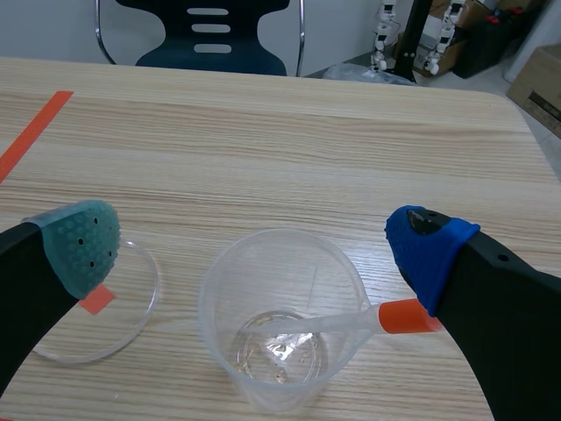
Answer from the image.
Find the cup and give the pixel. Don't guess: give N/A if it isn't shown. column 280, row 325
